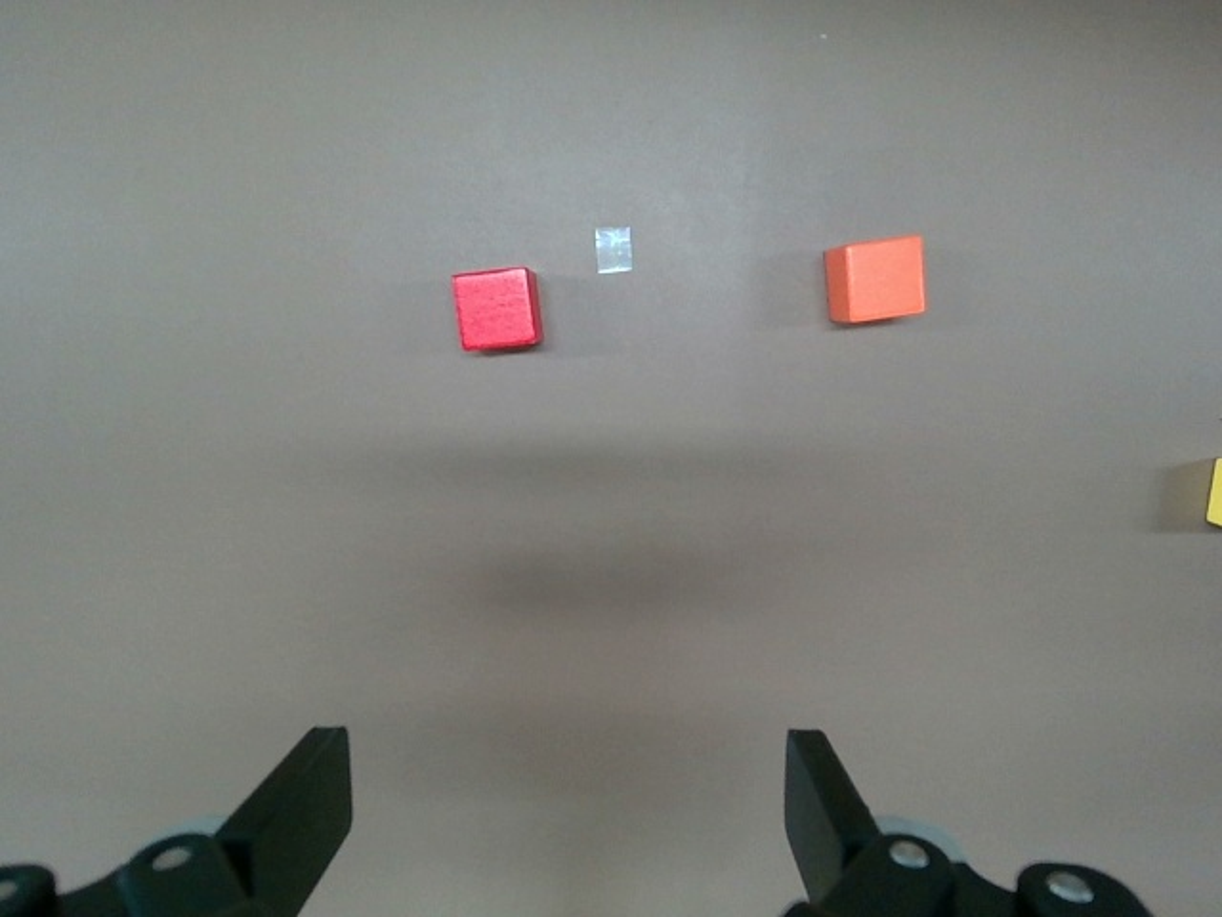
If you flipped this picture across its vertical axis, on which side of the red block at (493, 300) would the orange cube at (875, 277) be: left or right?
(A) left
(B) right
A
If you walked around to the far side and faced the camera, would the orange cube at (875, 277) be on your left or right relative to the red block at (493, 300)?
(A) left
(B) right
A
